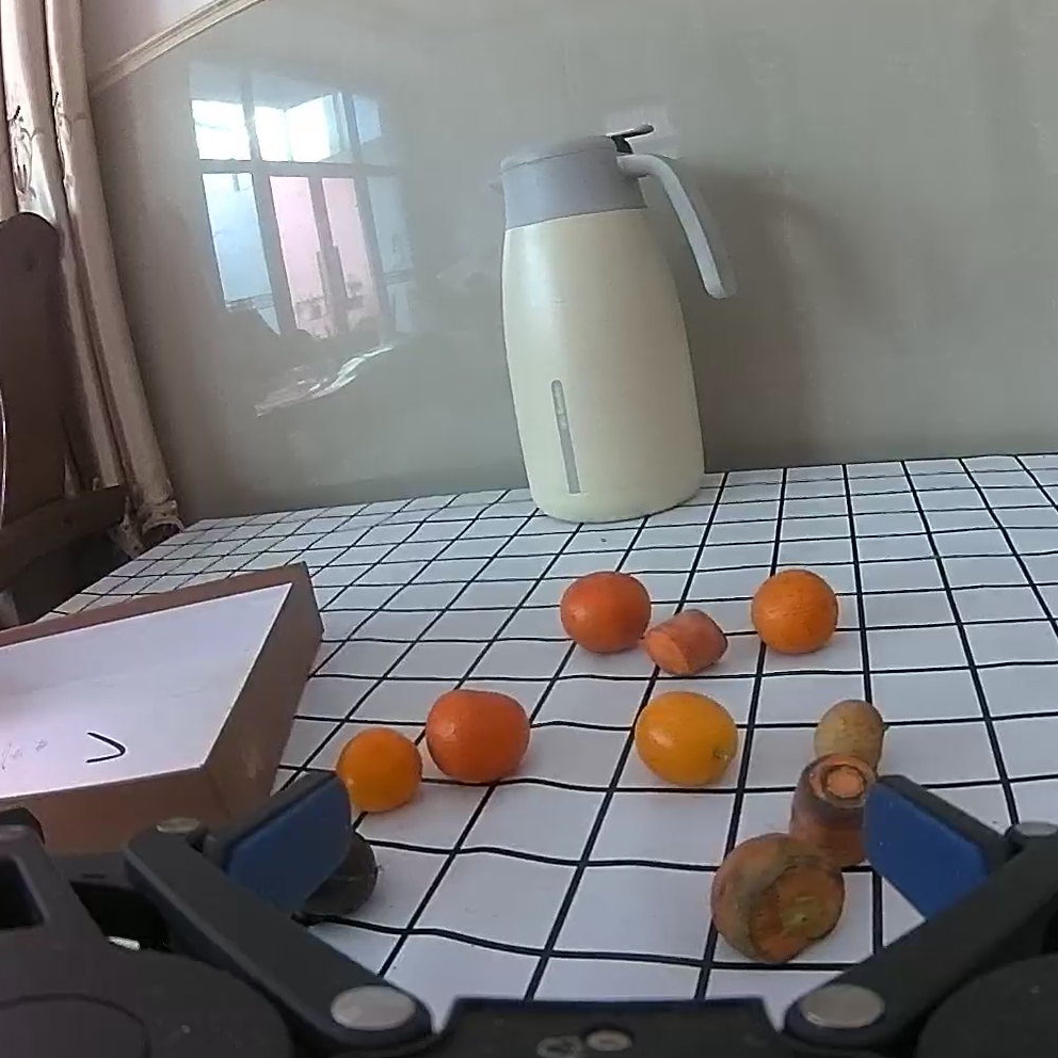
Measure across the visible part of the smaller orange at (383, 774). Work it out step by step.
Real size ≈ 3.1 cm
Edges: (364, 731), (398, 807)
Size in the image = sqrt((398 - 364)^2 + (807 - 731)^2) = 83 px
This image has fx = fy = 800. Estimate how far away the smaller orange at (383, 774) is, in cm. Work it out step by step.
Distance from the camera = focal length * real size / size in the image = 800 * 3.1 / 83 = 29.9 cm
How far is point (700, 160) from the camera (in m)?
0.566
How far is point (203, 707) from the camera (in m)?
0.382
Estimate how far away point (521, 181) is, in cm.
49.1
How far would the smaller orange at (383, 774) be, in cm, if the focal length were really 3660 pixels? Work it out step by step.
Distance from the camera = focal length * real size / size in the image = 3660 * 3.1 / 83 = 136.7 cm
